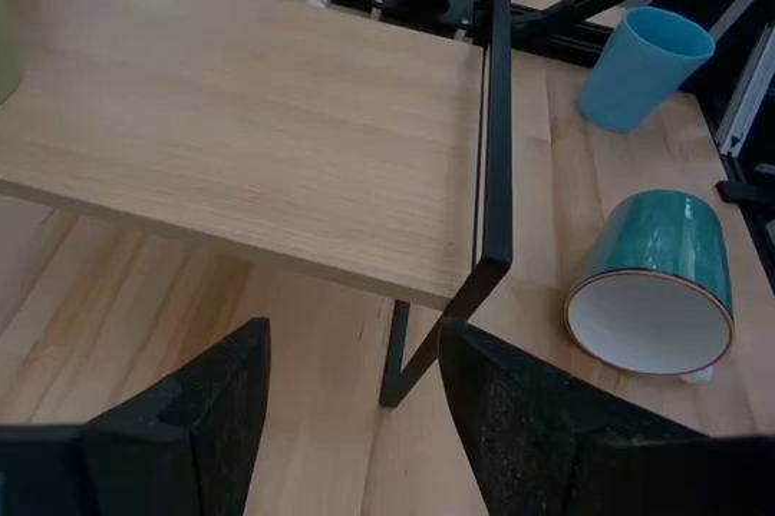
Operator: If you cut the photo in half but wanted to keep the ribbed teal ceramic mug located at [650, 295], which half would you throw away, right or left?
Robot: left
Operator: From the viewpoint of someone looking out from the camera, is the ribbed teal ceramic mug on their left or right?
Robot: right
